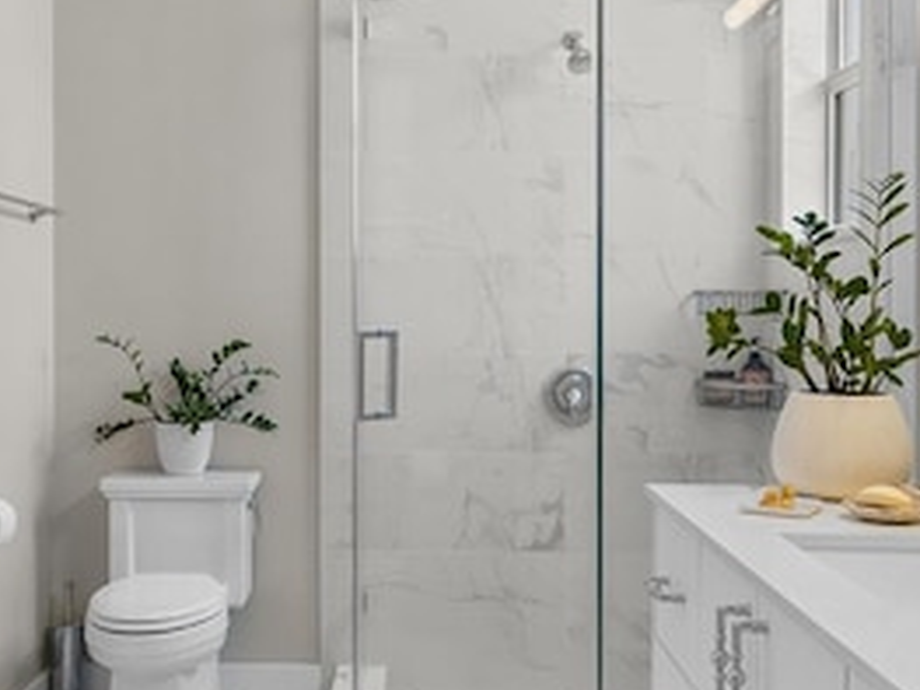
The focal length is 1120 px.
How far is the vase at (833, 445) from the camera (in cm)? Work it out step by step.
Opposite edges: (770, 445), (914, 445)
Actual size ≈ 22.9 cm
Size in pixels = 914 − 770 = 144 px
Depth = focal length × actual size ÷ size in pixels = 1120 × 22.9 ÷ 144 = 178.1 cm
